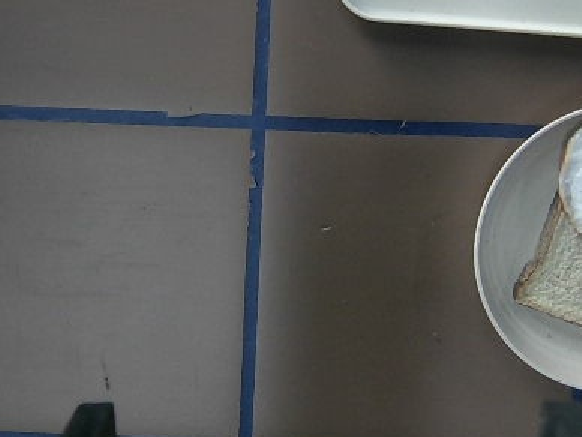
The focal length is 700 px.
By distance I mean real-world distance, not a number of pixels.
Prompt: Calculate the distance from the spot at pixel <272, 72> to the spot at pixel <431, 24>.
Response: Somewhere around 0.113 meters.

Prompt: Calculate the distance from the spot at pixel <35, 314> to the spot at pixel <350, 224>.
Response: Somewhere around 0.236 meters.

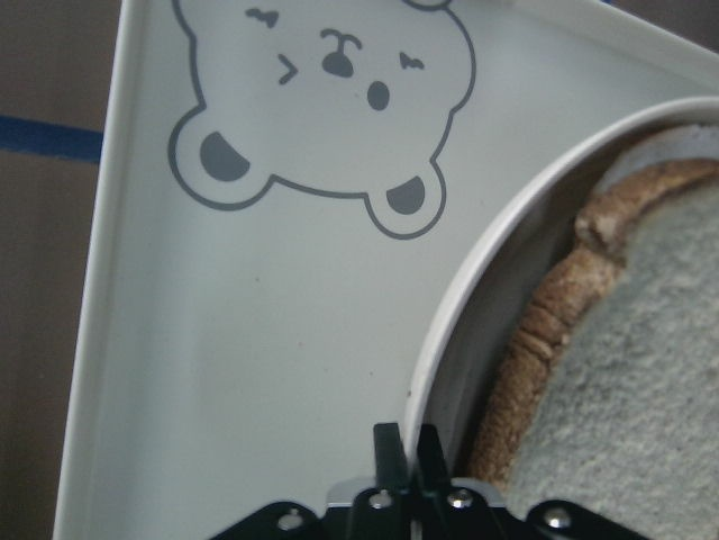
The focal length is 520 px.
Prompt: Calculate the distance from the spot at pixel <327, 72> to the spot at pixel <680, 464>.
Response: Somewhere around 0.197 meters.

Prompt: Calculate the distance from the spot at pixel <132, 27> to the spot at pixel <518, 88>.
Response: Somewhere around 0.151 meters.

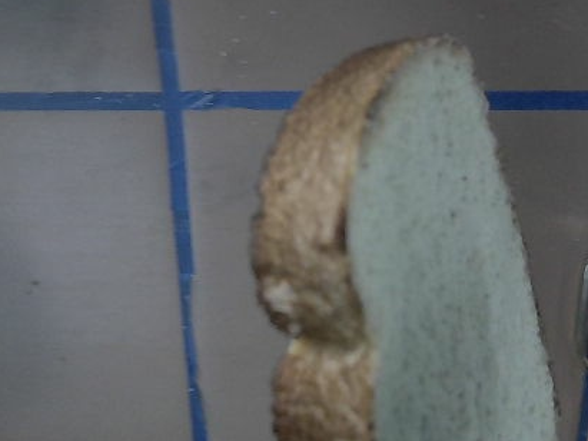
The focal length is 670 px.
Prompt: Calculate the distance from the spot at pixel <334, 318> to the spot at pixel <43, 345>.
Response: Somewhere around 0.359 meters.

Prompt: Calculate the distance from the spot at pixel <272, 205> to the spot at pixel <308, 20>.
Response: Somewhere around 0.244 meters.

